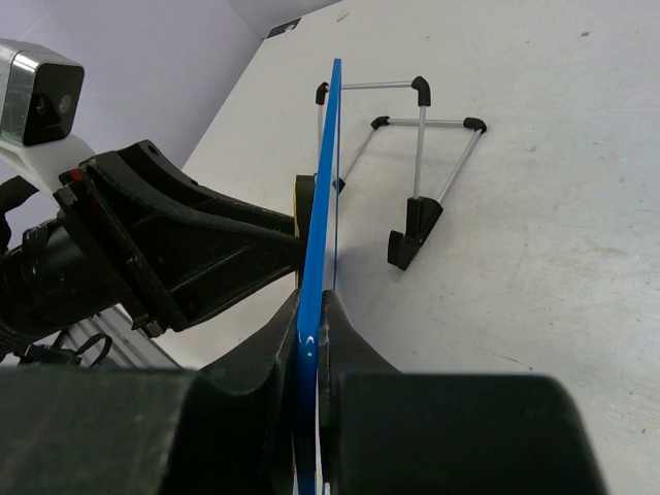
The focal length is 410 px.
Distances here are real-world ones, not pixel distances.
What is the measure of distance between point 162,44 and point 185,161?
23.9 cm

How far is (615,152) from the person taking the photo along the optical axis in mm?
316

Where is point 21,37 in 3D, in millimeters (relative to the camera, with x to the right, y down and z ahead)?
(-523, -365, 678)

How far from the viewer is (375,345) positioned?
0.362 metres

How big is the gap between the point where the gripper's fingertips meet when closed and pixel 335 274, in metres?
0.285

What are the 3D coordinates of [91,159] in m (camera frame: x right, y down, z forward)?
(-0.113, -0.044, 0.189)

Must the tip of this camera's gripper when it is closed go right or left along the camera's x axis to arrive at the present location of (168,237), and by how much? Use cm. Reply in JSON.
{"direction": "left", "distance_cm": 7.9}

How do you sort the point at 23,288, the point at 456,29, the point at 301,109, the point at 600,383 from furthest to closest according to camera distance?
the point at 301,109
the point at 456,29
the point at 600,383
the point at 23,288

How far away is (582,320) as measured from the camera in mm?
274

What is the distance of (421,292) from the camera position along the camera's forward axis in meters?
0.361

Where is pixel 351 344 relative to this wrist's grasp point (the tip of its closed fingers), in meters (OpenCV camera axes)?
(0.011, 0.005, -0.055)

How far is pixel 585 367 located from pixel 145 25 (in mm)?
930

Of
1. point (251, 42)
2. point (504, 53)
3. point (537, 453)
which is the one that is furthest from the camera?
point (251, 42)

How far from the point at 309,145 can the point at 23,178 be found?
1.394 ft

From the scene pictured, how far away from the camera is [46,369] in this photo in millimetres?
36

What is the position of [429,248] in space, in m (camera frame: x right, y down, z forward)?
(0.093, -0.005, 0.378)

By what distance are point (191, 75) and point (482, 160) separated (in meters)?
0.730

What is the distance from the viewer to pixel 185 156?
2.953 ft

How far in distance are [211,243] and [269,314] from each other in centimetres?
26.1

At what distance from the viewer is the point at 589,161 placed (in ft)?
1.066

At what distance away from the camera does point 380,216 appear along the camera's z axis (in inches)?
17.22

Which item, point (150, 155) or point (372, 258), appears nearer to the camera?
point (150, 155)

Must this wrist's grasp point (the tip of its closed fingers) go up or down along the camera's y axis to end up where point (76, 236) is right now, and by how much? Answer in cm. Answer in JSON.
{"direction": "up", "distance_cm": 2.5}

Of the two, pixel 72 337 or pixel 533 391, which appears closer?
pixel 533 391

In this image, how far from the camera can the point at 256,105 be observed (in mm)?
781

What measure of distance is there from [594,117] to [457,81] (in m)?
0.169

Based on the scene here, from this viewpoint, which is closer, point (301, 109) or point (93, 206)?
point (93, 206)
